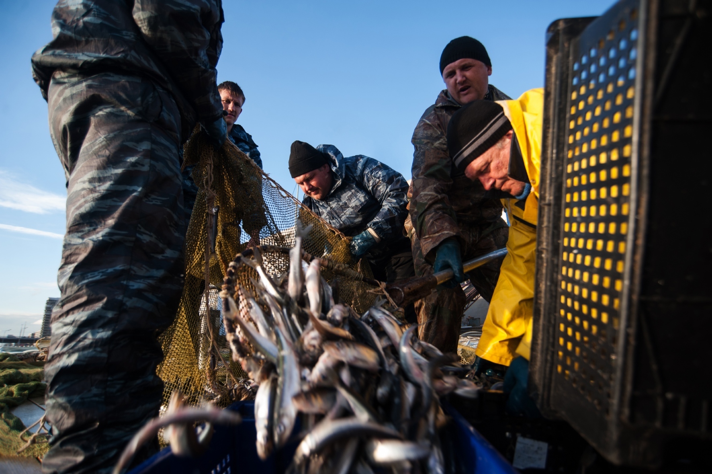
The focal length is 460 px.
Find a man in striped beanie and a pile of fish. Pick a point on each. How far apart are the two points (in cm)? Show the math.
Man in striped beanie: pixel (512, 175), depth ≈ 156.2 cm
Pile of fish: pixel (338, 374), depth ≈ 102.4 cm
Offset across the image ≈ 76.3 cm
Depth offset = 156.2 - 102.4 = 53.8 cm
Straight-line distance = √(offset across the image² + depth offset²) = √(76.3² + 53.8²) = 93.4 cm
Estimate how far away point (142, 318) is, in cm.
147.5
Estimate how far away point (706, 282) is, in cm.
75.9
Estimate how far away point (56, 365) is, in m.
1.360
